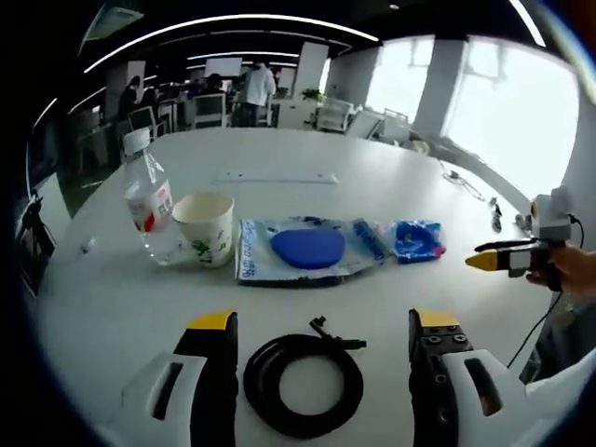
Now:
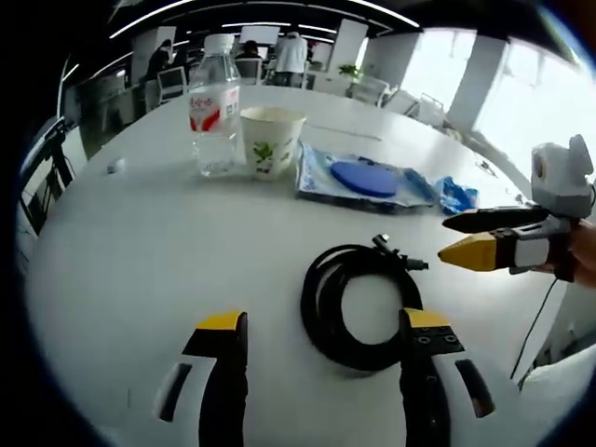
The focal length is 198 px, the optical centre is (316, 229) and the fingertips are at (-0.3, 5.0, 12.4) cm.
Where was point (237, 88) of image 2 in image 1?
[163, 184]
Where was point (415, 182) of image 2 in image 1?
[365, 236]
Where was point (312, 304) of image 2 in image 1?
[256, 389]
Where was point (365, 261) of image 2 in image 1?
[303, 345]
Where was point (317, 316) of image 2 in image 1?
[261, 397]
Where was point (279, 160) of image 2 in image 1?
[217, 252]
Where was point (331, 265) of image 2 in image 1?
[271, 354]
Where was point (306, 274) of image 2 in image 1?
[246, 367]
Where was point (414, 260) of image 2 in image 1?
[351, 340]
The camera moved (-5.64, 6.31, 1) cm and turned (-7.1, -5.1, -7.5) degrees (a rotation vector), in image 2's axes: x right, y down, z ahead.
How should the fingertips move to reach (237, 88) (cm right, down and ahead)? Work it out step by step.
In image 1: (163, 184)
Lens distortion: too large to triangulate
Depth ≈ 16.5 cm
Right of the camera ≈ -8.8 cm
Down from the camera ≈ -15.7 cm
Offset = (right, down, depth) − fingertips = (-8.8, -15.7, 16.5) − (-0.3, 5.0, 12.4) = (-8.5, -20.7, 4.1) cm
Between the fingers? no
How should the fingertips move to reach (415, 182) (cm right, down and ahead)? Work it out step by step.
In image 1: (365, 236)
Lens distortion: too large to triangulate
Depth ≈ 28.9 cm
Right of the camera ≈ 16.2 cm
Down from the camera ≈ -7.7 cm
Offset = (right, down, depth) − fingertips = (16.2, -7.7, 28.9) − (-0.3, 5.0, 12.4) = (16.5, -12.7, 16.5) cm
Between the fingers? no
